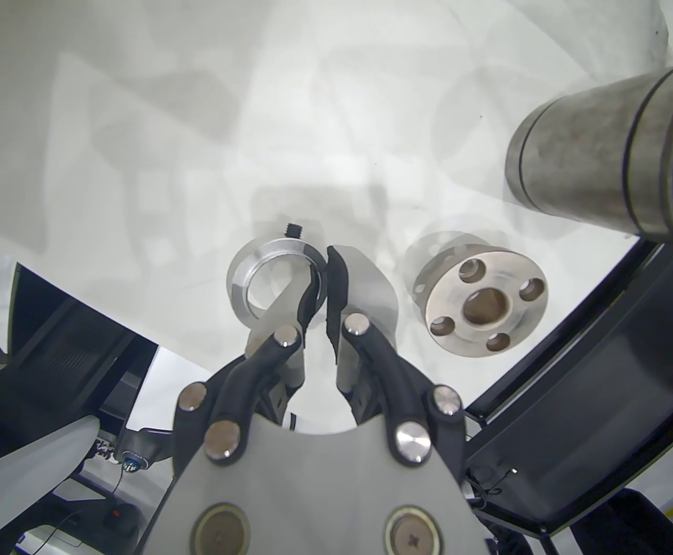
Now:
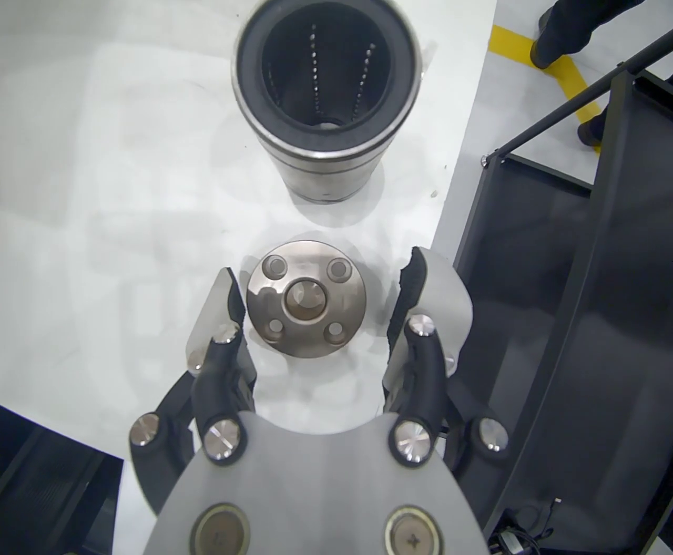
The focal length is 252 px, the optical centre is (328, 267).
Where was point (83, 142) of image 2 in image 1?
[276, 38]
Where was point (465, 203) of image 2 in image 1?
hidden
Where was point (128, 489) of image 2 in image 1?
[157, 370]
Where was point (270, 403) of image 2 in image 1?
hidden
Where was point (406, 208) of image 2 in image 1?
[597, 240]
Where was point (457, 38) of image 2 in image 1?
out of view
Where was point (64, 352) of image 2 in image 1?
[197, 278]
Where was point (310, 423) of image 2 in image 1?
hidden
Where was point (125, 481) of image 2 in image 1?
[155, 363]
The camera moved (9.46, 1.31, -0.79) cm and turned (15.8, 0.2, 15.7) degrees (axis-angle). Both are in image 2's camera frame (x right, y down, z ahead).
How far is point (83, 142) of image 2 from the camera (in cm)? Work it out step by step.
In image 1: (276, 38)
Lens distortion: too large to triangulate
Depth by eye ≈ 13.2 cm
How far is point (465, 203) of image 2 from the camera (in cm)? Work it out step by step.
In image 1: hidden, so can't triangulate
Depth by eye ≈ 74.5 cm
